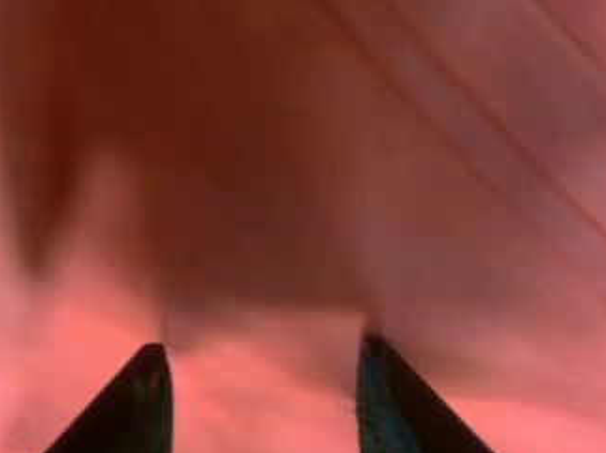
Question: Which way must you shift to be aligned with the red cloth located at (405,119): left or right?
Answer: From what I can see, right.

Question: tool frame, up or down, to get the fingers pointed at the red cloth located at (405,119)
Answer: The gripper should go up.

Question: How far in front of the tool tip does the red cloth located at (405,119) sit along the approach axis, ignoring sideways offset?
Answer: Approx. 7 millimetres.

